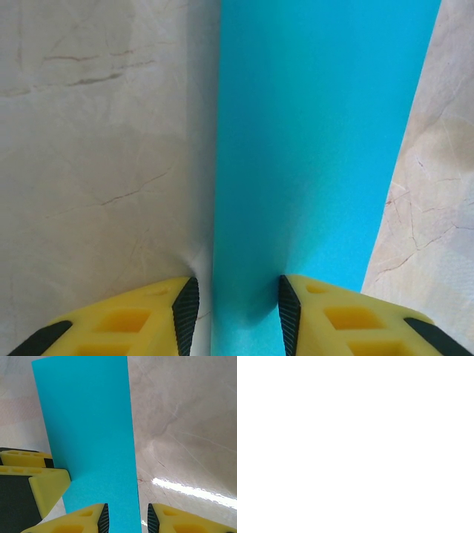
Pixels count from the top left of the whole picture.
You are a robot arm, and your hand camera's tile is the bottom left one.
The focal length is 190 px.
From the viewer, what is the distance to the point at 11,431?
281mm

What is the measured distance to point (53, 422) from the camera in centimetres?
16.6

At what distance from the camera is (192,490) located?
0.357 ft

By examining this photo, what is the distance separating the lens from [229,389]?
0.265 ft

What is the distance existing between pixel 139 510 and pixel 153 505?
6.4 centimetres

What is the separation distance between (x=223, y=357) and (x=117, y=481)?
0.11 meters

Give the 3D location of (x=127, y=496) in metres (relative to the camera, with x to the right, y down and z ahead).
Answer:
(0.007, 0.040, 0.147)

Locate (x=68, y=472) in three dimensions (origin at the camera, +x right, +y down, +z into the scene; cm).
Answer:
(-4.5, 2.6, 17.6)

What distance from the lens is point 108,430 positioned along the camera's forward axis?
0.452 ft

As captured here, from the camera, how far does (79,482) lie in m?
0.17

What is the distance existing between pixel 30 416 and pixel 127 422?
0.488ft

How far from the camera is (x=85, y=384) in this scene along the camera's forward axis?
13.8 cm

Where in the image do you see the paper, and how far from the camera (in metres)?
(89, 412), 0.144 metres

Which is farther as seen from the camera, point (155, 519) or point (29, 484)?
point (29, 484)

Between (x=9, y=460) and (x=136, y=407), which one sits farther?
(x=9, y=460)

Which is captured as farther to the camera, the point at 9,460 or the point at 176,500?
the point at 9,460

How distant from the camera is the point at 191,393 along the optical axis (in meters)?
0.09

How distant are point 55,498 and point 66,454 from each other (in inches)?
1.52
